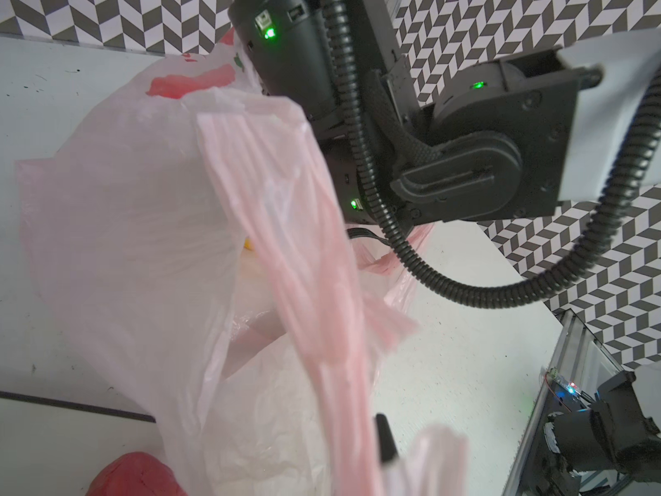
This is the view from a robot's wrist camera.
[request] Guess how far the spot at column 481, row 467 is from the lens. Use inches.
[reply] About 11.0 in
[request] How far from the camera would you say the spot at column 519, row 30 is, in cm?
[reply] About 48.2 cm
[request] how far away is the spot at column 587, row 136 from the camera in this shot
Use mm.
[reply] About 100 mm
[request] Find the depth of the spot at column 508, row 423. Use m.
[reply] About 0.324 m
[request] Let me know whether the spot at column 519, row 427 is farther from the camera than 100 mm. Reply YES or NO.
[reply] YES
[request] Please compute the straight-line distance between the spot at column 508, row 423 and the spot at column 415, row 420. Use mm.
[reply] About 148 mm
